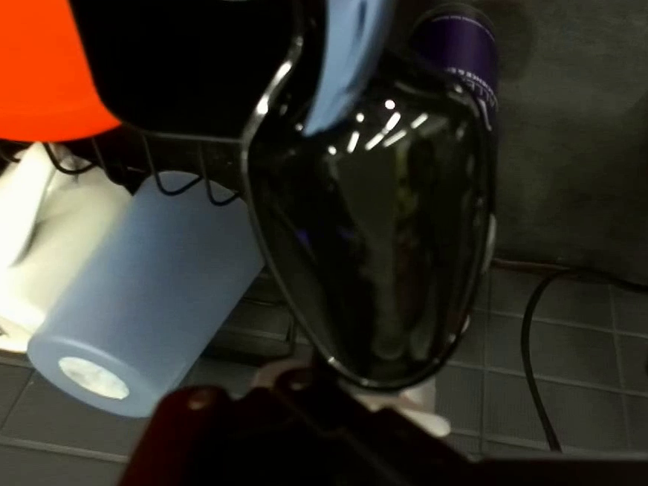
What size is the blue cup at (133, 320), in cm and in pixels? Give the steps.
Physical size ≈ 12.4 cm
Endpoints: (77, 398), (217, 206)
Apparent size = √((217 − 77)² + (398 − 206)²) = 238 px
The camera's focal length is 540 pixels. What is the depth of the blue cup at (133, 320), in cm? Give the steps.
Depth = focal length × physical size ÷ apparent size = 540 × 12.4 ÷ 238 = 28.1 cm
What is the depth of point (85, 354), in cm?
25.2
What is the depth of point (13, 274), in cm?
27.7
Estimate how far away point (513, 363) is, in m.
0.387
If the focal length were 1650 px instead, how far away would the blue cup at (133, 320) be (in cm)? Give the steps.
Depth = focal length × physical size ÷ apparent size = 1650 × 12.4 ÷ 238 = 86.0 cm
